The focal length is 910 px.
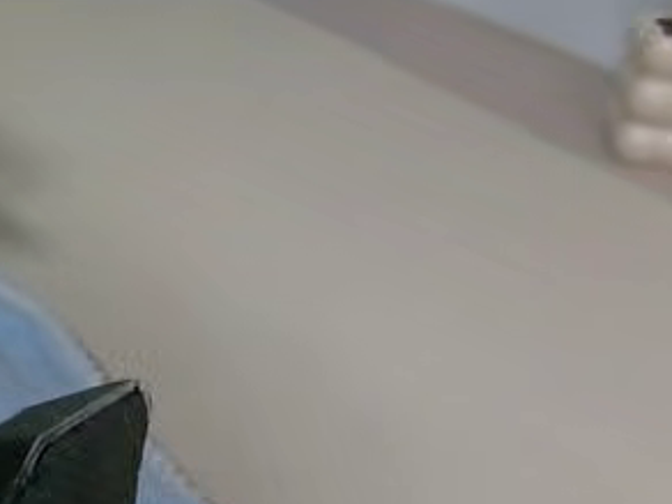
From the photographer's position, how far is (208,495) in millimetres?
260

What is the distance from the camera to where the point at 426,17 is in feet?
2.71

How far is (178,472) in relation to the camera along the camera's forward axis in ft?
0.88

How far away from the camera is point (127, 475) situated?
93mm

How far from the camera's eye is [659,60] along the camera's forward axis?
55.5 cm

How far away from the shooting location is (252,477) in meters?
0.27

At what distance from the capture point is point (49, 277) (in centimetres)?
35.5

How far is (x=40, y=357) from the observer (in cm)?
29.9
